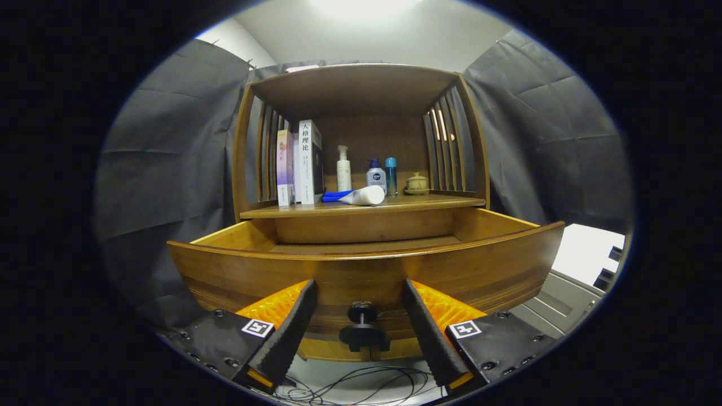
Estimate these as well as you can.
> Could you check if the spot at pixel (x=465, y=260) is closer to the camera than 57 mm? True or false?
False
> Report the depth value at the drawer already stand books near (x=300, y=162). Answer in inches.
Roughly 18.2 in.
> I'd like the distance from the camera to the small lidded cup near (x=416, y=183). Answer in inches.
Approximately 22.8 in.
